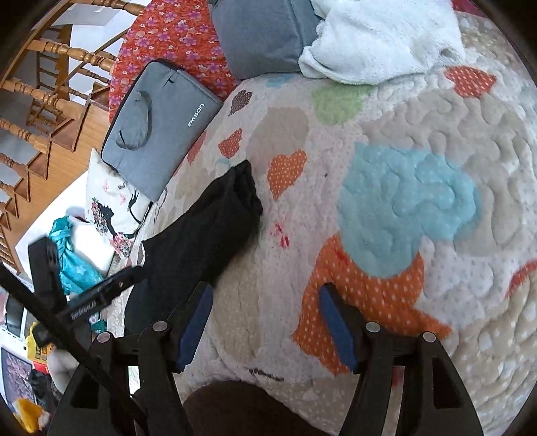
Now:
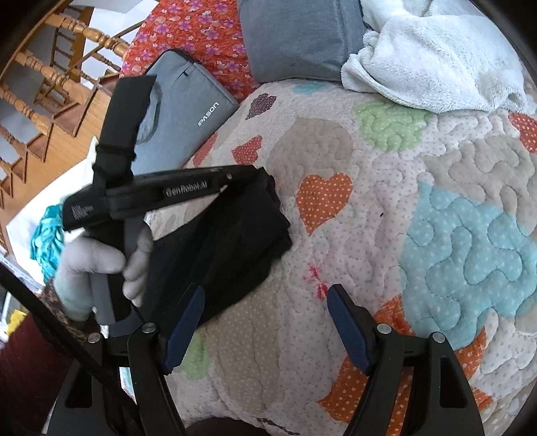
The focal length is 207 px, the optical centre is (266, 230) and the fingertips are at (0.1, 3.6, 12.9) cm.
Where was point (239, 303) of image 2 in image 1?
[228, 265]
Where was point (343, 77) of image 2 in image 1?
[302, 68]
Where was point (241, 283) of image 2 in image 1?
[227, 251]
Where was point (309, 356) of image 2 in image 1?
[278, 295]
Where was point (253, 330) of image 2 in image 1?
[239, 284]
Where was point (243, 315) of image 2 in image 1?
[231, 273]
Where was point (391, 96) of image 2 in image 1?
[336, 78]
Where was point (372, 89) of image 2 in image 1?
[323, 75]
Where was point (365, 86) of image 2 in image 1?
[318, 73]
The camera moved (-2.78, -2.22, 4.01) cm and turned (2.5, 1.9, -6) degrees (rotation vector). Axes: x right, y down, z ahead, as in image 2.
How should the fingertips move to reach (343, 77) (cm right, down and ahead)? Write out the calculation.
In image 1: (302, 68)
Lens distortion: too large to triangulate
Depth by eye: about 17.7 cm
Right of the camera: about 9.0 cm
Down from the camera: about -17.7 cm
From the fingertips = (right, down, depth) - fingertips = (9.0, -17.7, 17.7) - (0.1, 3.6, 12.9) = (8.9, -21.3, 4.8) cm
Would closing now pinch that exact spot? no
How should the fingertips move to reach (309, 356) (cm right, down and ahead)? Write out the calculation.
In image 1: (278, 295)
Lens distortion: too large to triangulate
Depth by eye: about 11.1 cm
Right of the camera: about 2.7 cm
Down from the camera: about 7.9 cm
From the fingertips = (right, down, depth) - fingertips = (2.7, 7.9, 11.1) - (0.1, 3.6, 12.9) = (2.6, 4.3, -1.8) cm
Would closing now pinch that exact spot? no
